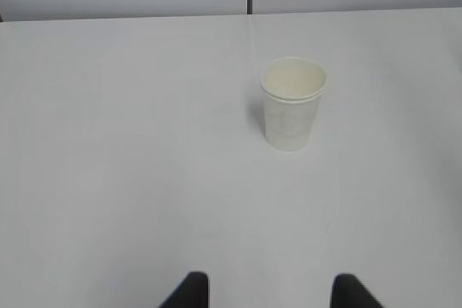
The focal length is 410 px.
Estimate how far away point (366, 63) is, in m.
0.601
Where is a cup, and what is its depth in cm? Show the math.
Position in the image: (293, 82)
Edge pixels: (272, 145), (301, 57)
Span in pixels = √((301 - 272)² + (145 - 57)²) = 93 px
Actual span ≈ 10.1 cm
Depth = focal length · actual span / span in pixels = 410 · 10.1 / 93 = 44.5 cm
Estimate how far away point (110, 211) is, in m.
0.413
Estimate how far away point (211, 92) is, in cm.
54.2
